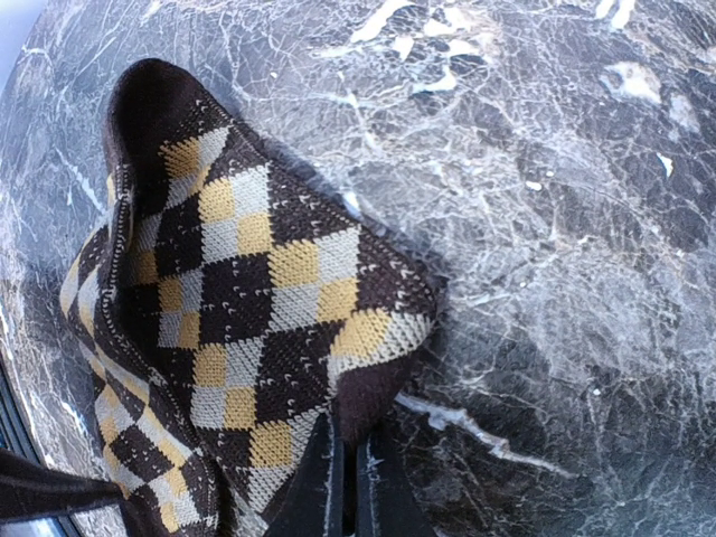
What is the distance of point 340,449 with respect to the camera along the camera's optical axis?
0.238 ft

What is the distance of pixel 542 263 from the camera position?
80 mm

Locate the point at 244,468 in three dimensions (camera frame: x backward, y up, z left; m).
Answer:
(-0.094, -0.056, 0.029)

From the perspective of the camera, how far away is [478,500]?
3.22 inches

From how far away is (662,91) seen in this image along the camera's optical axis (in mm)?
67

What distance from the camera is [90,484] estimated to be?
0.112 metres

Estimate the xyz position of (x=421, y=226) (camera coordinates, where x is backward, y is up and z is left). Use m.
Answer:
(-0.092, 0.010, -0.018)

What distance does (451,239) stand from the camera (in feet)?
0.291

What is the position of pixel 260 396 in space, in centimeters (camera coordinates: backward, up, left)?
(-9.9, -3.5, 2.4)

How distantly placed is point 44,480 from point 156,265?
0.335ft

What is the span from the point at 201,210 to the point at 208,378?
0.164 ft

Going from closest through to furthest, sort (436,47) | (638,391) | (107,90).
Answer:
(638,391), (436,47), (107,90)

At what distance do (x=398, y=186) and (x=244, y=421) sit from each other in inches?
2.99

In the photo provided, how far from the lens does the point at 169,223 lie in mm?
115

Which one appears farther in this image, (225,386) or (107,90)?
(107,90)

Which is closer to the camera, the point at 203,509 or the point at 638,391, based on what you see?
the point at 638,391

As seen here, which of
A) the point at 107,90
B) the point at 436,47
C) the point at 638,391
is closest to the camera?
the point at 638,391

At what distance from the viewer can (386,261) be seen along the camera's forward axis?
88 mm

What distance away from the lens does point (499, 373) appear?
8.3cm

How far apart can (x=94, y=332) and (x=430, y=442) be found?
9.9 cm

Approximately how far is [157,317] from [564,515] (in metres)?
0.135

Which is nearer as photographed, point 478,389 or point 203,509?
point 478,389
